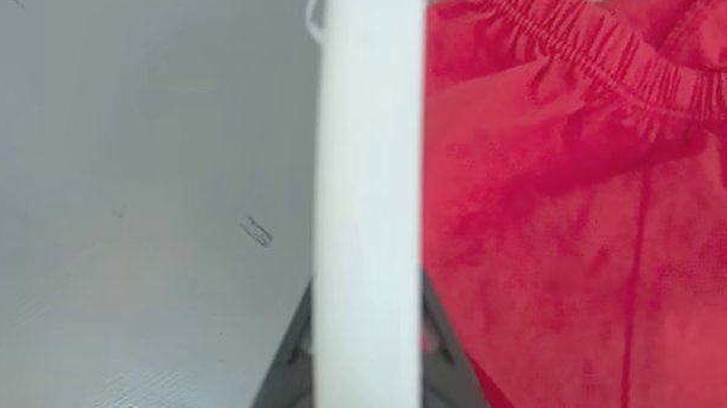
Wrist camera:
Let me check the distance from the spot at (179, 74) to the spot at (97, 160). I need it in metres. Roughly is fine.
0.07m
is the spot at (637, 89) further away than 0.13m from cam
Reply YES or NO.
YES
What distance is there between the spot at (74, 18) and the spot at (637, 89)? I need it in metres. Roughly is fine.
0.32m
